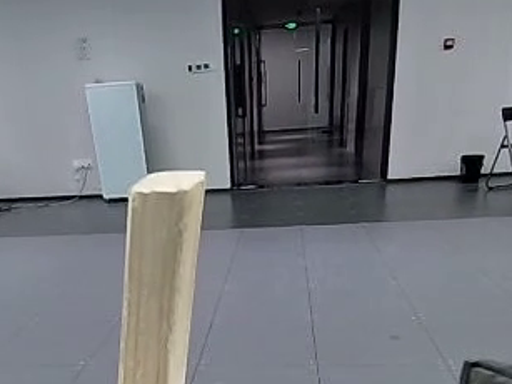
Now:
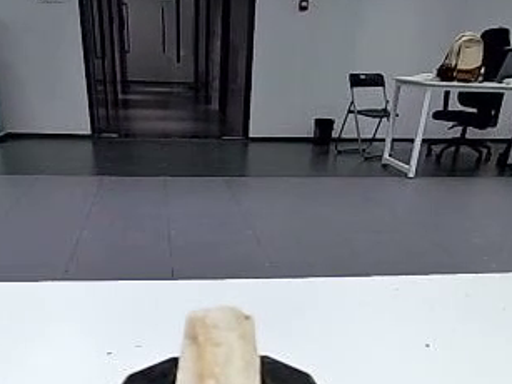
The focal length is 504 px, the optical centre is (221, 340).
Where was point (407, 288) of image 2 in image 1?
out of view
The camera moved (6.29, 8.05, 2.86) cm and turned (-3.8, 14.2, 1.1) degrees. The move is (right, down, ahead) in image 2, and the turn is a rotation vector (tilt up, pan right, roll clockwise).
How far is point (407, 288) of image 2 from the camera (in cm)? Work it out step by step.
In image 1: out of view, so can't triangulate
Depth ≈ 39.7 cm
